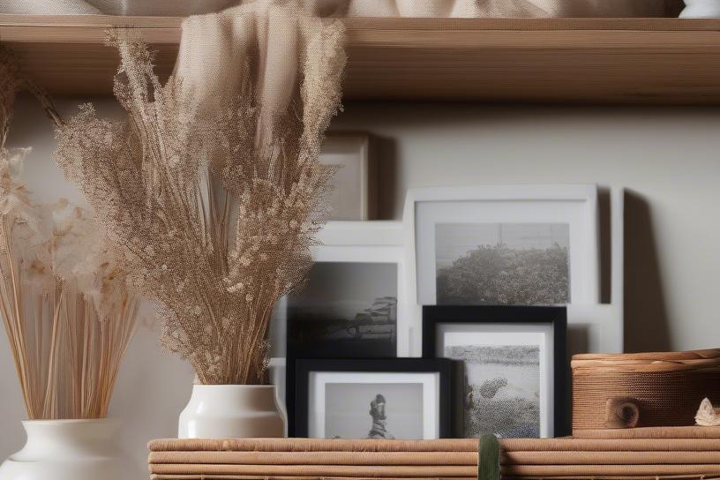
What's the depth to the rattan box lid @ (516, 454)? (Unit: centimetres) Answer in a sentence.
Looking through the camera, the rattan box lid @ (516, 454) is about 91.8cm away.
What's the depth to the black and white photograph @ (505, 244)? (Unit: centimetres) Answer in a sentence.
Looking through the camera, the black and white photograph @ (505, 244) is about 116.2cm away.
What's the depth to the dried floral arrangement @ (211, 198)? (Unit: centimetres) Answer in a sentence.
Looking through the camera, the dried floral arrangement @ (211, 198) is about 99.3cm away.
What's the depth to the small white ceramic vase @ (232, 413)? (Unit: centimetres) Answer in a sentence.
Looking through the camera, the small white ceramic vase @ (232, 413) is about 98.2cm away.
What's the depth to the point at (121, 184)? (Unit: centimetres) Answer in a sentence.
Looking through the camera, the point at (121, 184) is about 95.7cm away.
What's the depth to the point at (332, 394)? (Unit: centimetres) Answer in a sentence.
Looking through the camera, the point at (332, 394) is about 111.4cm away.
